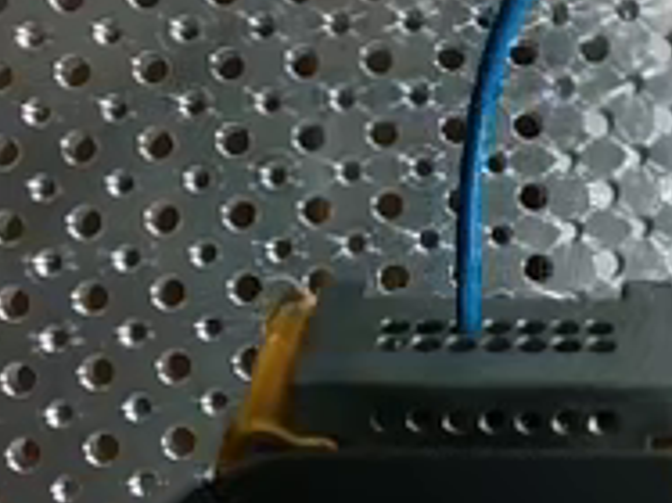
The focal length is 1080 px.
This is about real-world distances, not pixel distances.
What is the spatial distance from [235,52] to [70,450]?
0.118 m

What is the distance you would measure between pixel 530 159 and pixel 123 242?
113mm

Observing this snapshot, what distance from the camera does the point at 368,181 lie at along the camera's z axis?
301 millimetres

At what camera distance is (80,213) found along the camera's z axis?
0.313m

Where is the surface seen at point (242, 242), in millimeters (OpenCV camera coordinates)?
(-25, -2, 303)

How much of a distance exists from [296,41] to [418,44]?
0.034m

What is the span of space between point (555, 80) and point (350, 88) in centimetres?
5.7

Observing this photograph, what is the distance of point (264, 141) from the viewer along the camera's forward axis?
30.4 cm

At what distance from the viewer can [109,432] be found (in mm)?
306

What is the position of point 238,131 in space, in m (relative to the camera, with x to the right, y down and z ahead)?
(-0.026, -0.033, 0.310)

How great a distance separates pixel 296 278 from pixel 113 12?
0.294 feet

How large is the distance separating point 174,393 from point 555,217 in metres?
0.115

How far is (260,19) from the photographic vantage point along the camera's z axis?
312 millimetres

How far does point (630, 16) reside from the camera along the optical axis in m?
0.301

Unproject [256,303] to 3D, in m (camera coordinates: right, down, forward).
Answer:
(-0.021, 0.014, 0.302)

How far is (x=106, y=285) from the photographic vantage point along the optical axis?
0.307 m

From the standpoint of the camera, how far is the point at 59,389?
0.308m

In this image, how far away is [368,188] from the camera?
0.988ft
